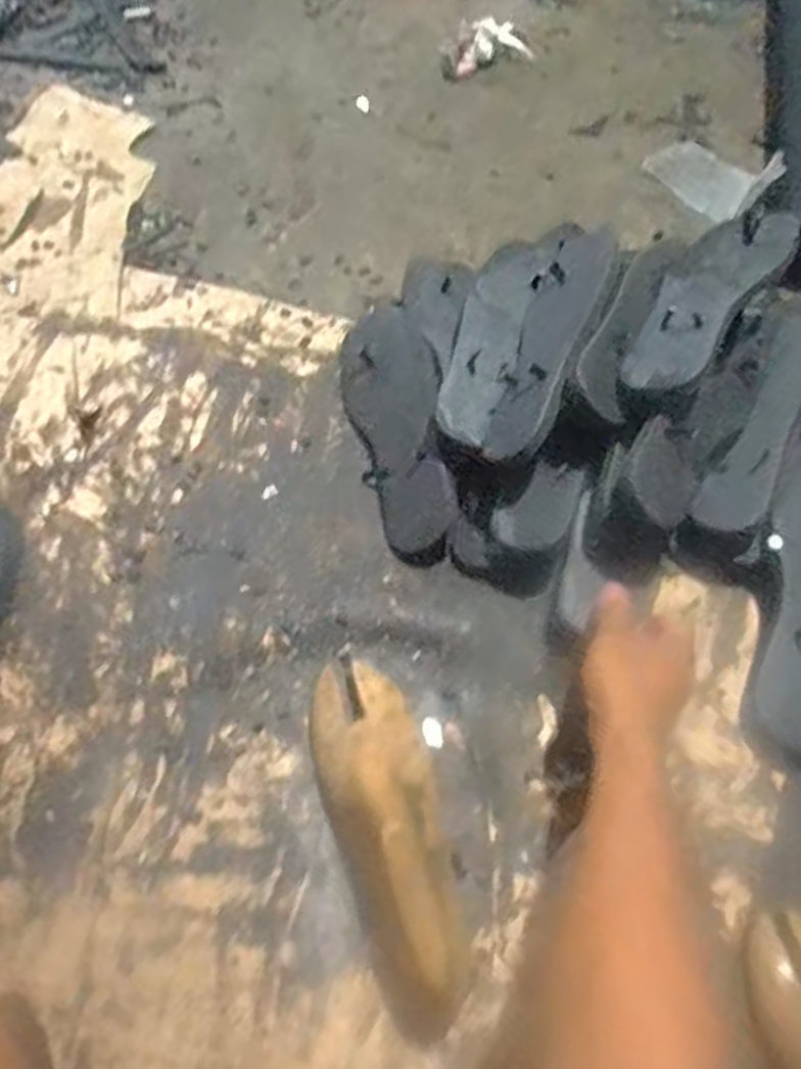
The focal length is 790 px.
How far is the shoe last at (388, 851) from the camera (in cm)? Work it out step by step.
Opposite edges: (350, 659), (435, 1041)
Actual size ~ 26.8 cm
Size in pixels = sqrt((435 - 350)**2 + (1041 - 659)**2) = 391 px
Depth = focal length * actual size / size in pixels = 790 * 26.8 / 391 = 54.1 cm
